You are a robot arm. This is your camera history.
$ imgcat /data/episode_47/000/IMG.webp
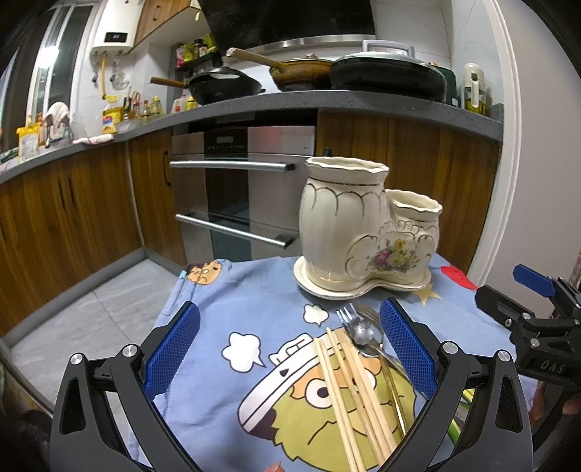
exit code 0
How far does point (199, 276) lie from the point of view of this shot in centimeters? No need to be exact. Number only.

27

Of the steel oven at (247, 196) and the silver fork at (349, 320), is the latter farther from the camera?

no

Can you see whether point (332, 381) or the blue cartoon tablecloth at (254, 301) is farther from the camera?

blue cartoon tablecloth at (254, 301)

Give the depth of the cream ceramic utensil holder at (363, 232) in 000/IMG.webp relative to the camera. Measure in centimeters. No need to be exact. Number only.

20

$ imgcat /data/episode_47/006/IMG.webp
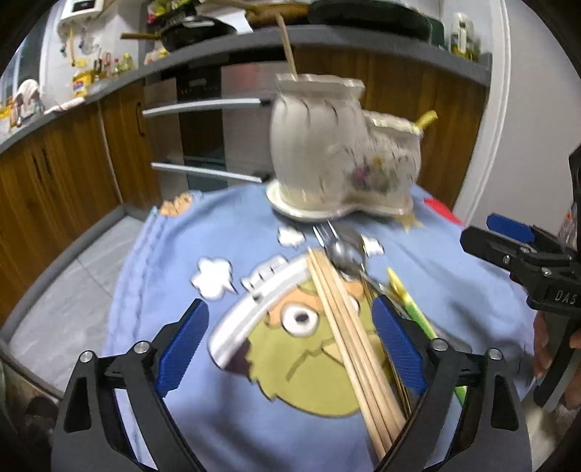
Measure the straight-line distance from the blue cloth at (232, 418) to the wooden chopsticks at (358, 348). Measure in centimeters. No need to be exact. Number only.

9

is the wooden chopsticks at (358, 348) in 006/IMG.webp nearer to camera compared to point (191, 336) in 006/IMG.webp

no

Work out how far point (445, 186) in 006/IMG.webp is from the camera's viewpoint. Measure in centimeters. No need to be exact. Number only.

42

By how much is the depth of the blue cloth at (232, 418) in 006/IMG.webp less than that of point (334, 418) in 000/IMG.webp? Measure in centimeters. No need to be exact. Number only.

3

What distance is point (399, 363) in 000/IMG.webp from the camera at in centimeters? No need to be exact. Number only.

16

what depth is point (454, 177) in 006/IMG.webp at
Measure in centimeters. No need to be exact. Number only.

40

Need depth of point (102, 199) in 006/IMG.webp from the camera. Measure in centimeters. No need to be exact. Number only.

90

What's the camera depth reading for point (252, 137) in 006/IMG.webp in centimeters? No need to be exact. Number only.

54

